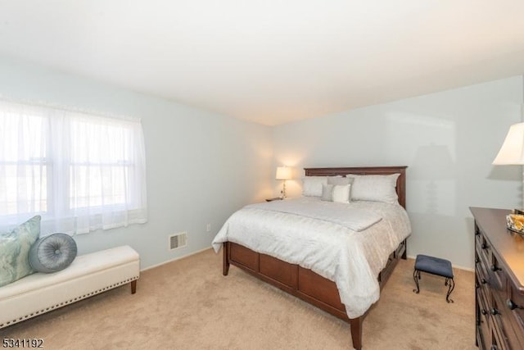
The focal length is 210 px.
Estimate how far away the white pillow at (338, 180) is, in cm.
327.3
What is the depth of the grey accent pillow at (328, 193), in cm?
316.0
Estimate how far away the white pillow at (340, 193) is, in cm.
299.2
